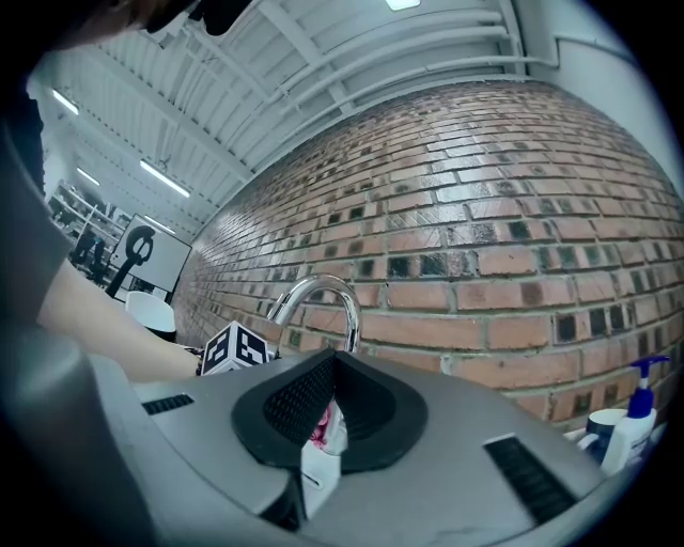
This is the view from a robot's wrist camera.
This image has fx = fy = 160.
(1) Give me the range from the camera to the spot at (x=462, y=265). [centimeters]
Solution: 25.1 centimeters.
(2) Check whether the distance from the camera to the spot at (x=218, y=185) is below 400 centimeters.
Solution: Yes.
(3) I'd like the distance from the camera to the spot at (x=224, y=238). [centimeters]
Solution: 117.6 centimeters.
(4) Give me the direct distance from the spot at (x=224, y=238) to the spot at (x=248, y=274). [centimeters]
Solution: 80.0 centimeters.
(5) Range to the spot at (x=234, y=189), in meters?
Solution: 2.469 meters.
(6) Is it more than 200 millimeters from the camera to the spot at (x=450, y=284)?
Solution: Yes.
